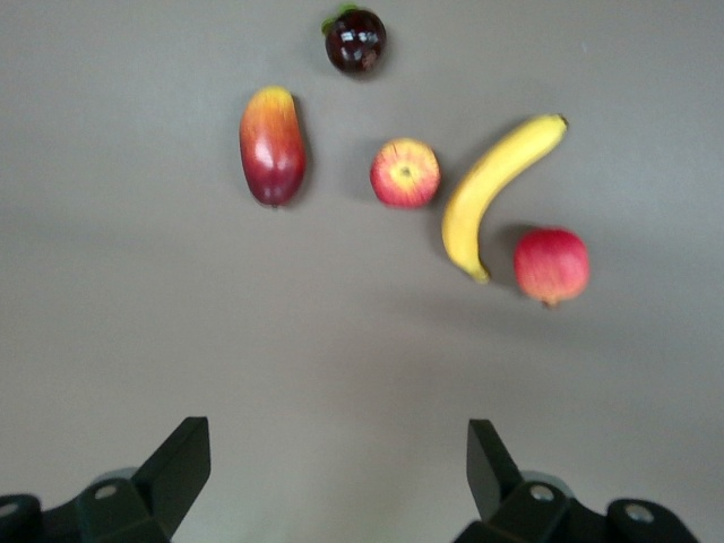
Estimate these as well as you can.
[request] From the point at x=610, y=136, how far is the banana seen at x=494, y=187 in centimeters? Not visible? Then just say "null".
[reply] approx. 14.3 cm
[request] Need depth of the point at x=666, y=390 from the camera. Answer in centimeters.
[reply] approx. 53.7 cm
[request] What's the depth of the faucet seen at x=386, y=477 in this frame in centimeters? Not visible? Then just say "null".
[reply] null
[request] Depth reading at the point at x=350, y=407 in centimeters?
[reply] approx. 57.1 cm
